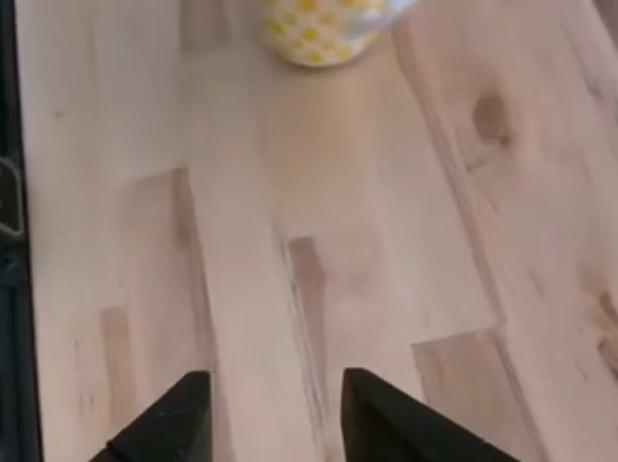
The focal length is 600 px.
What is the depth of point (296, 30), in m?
0.297
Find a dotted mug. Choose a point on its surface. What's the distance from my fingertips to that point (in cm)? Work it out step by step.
Where the fingertips would meet: at (284, 396), depth ≈ 10.9 cm
Dotted mug: at (334, 4), depth ≈ 27.9 cm
Forward = object depth − fingertip depth = 27.9 − 10.9 = 17.0 cm
Right of the fingertips ≈ 4.0 cm
Down from the fingertips ≈ -15.3 cm
Distance = √(forward² + right² + down²) = √(17.0² + 4.0² + (-15.3)²) = 23.2 cm
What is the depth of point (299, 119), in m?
0.320
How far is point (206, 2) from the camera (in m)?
0.356
